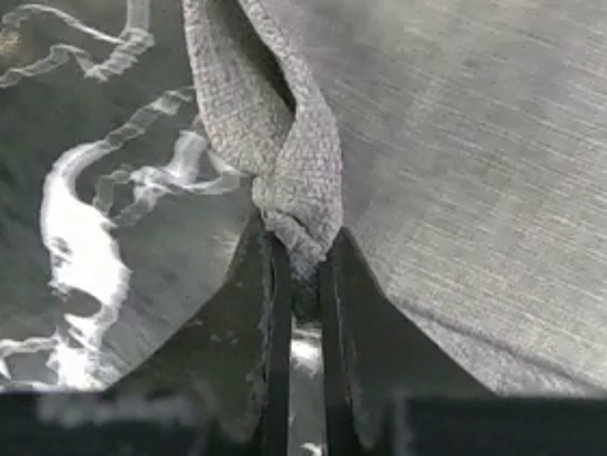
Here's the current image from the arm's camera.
the spot at x=320, y=20 depth: 13.9 centimeters.
the spot at x=197, y=109 depth: 15.1 centimeters.
the spot at x=57, y=171 depth: 16.1 centimeters.
